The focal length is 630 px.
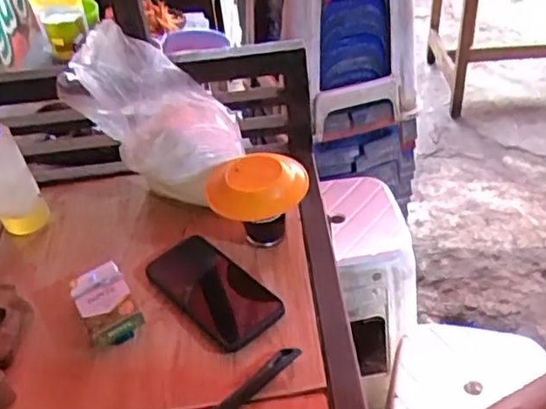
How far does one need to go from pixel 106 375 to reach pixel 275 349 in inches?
7.13

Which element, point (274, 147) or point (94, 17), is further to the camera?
point (94, 17)

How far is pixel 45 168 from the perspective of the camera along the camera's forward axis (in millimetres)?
953

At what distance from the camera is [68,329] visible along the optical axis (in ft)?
2.428

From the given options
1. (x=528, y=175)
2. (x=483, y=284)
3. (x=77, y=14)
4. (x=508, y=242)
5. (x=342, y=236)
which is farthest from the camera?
(x=528, y=175)

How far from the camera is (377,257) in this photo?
1.237m

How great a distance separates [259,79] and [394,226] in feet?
1.856

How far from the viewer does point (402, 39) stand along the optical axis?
53.53 inches

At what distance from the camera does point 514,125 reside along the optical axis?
2.734 metres

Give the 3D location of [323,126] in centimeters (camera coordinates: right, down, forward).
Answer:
(11.3, -17.4, 141.1)

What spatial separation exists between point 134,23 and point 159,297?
34.4cm

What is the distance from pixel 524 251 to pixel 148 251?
59.96 inches

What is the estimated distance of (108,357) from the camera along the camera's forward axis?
700 millimetres

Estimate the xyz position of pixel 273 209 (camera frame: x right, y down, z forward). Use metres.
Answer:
(0.000, 0.005, 0.722)

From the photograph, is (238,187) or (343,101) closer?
(238,187)

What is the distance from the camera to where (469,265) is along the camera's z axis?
2.011 m

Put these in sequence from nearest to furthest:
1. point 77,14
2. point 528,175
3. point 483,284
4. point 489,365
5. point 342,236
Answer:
point 489,365, point 342,236, point 77,14, point 483,284, point 528,175

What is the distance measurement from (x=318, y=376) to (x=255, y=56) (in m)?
0.436

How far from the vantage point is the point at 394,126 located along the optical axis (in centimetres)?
150.8

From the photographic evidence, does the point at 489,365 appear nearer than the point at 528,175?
Yes

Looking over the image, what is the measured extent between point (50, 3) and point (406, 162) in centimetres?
103.8

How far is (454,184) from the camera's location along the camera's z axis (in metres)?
2.384

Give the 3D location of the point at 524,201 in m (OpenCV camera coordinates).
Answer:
(0.923, -0.011, 2.273)
